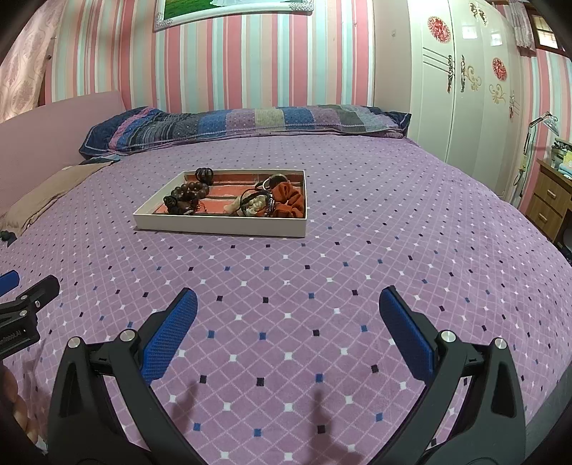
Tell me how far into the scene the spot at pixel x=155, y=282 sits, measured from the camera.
261 millimeters

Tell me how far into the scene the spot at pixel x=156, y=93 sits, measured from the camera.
1444 millimeters

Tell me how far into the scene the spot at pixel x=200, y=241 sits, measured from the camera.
345 millimeters

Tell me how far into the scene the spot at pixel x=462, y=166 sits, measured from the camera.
1309 millimeters

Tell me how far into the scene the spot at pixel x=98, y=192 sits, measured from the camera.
582 millimeters

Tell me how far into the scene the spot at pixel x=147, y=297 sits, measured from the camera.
238 millimeters

